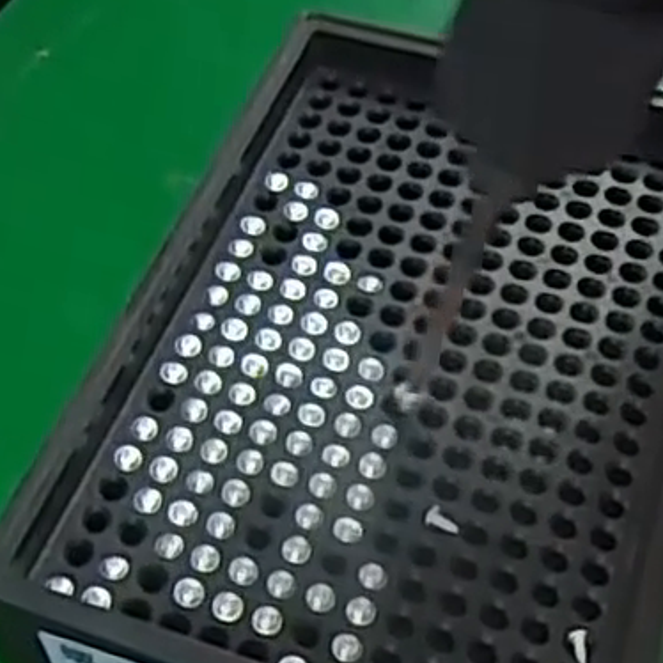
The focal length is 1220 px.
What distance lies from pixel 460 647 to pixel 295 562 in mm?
26

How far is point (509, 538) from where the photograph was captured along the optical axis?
18.1 centimetres

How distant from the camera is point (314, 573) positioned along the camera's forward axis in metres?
0.18

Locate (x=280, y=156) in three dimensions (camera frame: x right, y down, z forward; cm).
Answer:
(-1.0, -3.3, 23.1)

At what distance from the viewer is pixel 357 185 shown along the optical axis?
0.746ft

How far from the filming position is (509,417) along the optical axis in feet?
0.64

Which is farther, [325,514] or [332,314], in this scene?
[332,314]

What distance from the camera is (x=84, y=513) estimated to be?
181mm

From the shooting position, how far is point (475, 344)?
8.00 inches

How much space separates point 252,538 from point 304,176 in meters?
0.08

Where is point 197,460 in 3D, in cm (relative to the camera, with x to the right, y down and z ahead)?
(-2.1, 2.0, 18.8)

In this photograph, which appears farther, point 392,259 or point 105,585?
point 392,259

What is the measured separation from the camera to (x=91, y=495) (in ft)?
0.60

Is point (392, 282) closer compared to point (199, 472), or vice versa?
point (199, 472)

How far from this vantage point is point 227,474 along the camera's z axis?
7.32 inches

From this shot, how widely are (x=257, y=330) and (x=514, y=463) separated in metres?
0.05

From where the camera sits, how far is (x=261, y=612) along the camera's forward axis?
17.1 cm

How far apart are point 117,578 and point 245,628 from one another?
0.02 m

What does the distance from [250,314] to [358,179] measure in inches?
1.49

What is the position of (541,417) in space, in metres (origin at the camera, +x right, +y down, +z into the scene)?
(0.033, 0.014, 0.194)

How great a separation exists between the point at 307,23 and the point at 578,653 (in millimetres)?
133
